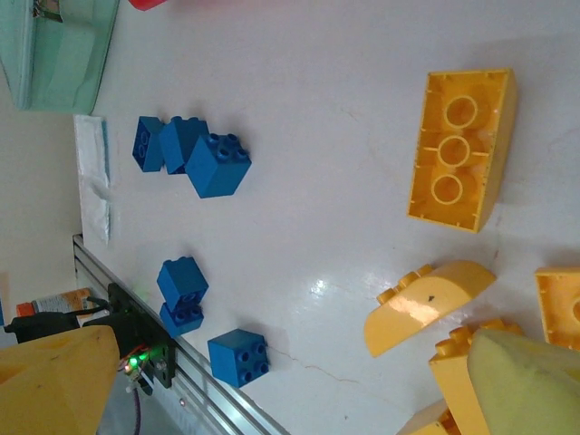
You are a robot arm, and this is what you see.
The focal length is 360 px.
Checking: how far is the yellow arch near (426, 303) from my camera right now?
a. 7.8 centimeters b. 15.5 centimeters c. 3.9 centimeters d. 2.0 centimeters
b
Which has the lower depth value, the yellow brick near (461, 149) or the spot at (297, 53)?
a. the spot at (297, 53) b. the yellow brick near (461, 149)
b
At what distance from the camera does the spot at (548, 56) appear?
a. 6.7 centimeters b. 13.8 centimeters
b
